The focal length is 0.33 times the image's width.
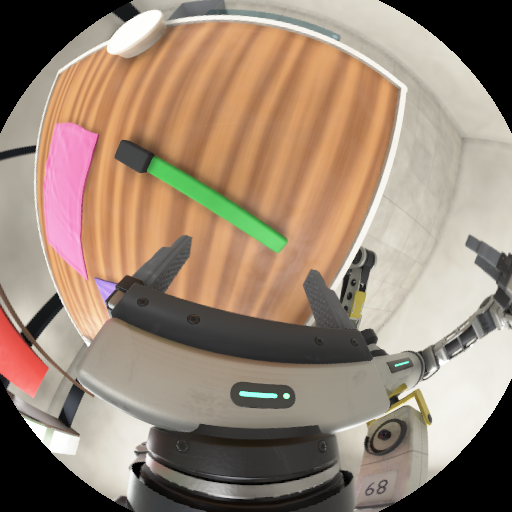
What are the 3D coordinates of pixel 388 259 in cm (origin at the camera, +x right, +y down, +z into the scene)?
(106.5, 2.8, 108.8)

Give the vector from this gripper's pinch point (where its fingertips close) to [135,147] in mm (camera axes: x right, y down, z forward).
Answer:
(-151, -146, -2)

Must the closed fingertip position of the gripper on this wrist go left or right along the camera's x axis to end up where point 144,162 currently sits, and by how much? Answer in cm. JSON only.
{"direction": "left", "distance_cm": 13.7}

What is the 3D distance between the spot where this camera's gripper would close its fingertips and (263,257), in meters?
0.098

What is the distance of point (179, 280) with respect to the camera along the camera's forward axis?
270mm

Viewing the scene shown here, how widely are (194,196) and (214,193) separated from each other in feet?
0.087

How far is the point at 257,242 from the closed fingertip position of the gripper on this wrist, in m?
0.090

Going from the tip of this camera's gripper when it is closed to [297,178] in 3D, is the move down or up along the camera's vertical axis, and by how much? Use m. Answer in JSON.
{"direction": "up", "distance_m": 0.105}

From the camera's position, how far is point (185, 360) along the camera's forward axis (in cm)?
4.0

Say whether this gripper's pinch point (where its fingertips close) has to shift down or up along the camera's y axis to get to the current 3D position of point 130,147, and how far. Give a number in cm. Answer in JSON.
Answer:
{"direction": "up", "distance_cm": 14.8}

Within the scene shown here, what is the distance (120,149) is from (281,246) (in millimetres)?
267

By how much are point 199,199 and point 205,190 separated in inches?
0.55

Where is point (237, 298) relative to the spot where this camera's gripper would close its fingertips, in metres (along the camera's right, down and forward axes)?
(-0.027, 0.067, 0.133)

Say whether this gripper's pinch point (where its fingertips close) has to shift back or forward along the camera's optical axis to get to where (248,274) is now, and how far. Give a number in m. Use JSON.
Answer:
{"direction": "forward", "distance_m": 0.110}

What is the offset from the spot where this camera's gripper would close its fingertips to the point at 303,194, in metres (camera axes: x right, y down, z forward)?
(0.067, -0.086, 0.055)

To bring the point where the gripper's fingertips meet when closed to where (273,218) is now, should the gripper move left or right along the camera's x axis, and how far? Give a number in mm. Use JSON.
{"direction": "right", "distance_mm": 28}

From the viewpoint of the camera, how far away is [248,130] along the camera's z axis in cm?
17.1

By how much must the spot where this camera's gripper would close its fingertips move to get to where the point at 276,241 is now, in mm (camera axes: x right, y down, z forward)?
(32, -25, 73)

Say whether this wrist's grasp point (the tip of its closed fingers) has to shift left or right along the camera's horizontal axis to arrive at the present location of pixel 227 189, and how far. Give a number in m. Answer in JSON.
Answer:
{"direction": "left", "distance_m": 0.032}

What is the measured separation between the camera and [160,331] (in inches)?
1.79
